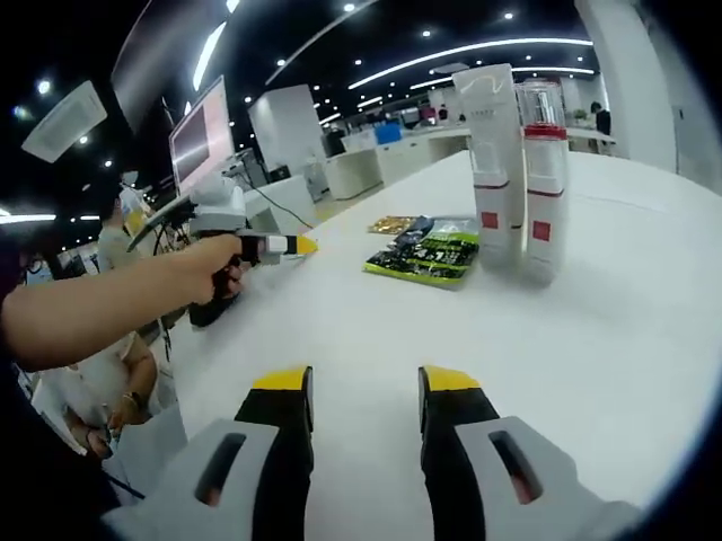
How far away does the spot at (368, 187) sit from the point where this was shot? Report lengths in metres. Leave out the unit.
3.623
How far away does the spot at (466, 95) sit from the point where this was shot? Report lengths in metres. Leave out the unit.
0.160
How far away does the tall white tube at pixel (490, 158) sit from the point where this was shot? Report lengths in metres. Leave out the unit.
0.157
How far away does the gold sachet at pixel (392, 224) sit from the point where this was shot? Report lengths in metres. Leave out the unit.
0.367
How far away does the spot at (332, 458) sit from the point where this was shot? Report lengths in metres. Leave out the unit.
0.105
